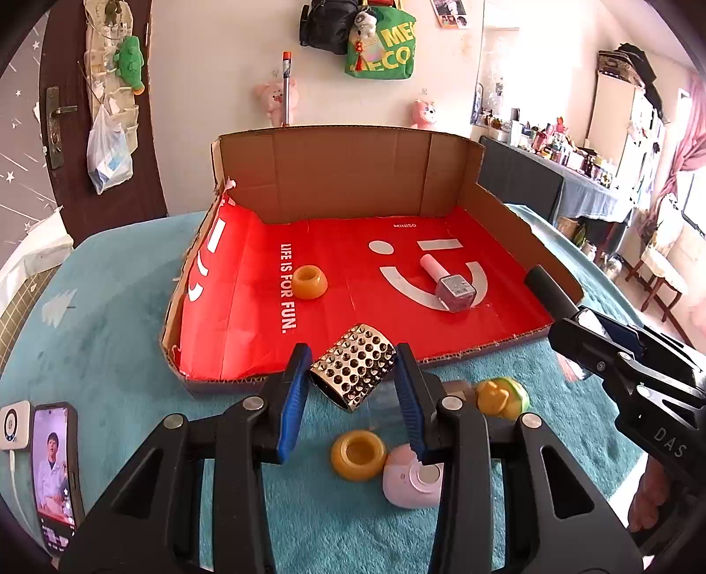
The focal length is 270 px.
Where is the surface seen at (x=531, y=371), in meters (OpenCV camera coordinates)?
(0.174, 0.086, 0.210)

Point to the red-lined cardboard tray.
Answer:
(498, 348)

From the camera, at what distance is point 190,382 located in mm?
152

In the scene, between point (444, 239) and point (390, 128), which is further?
point (444, 239)

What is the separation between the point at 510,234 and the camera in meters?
0.299

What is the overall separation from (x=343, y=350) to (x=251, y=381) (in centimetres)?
8.4

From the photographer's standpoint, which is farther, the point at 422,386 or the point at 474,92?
the point at 474,92

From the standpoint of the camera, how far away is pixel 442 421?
7.3 centimetres

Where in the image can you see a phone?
[55,473]

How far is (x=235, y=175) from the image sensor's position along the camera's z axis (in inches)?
12.44

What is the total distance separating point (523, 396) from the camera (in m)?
0.156

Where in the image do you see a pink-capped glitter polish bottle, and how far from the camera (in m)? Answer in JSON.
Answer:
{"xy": [449, 282], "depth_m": 0.266}

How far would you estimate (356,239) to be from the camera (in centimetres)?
35.0

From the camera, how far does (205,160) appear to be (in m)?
1.152

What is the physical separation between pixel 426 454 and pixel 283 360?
16.4cm

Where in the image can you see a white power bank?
[13,426]

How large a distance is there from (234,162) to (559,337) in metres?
0.373

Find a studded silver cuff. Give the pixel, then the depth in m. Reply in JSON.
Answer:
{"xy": [353, 366], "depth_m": 0.104}

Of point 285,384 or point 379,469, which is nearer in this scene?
point 285,384

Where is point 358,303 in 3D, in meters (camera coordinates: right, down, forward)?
(0.007, 0.020, 0.264)

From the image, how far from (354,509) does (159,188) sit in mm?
1574

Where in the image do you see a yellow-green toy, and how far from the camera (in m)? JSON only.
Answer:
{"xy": [503, 397], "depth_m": 0.155}

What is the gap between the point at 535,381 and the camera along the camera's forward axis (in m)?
0.201
